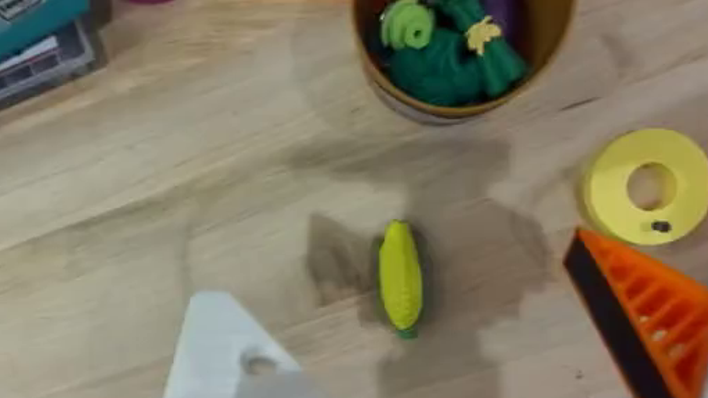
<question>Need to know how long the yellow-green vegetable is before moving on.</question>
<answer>That's around 9.6 centimetres.</answer>
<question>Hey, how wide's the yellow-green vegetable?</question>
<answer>3.3 centimetres</answer>
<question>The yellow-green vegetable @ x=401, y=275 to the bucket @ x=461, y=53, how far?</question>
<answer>Around 17.2 centimetres, point to point.</answer>
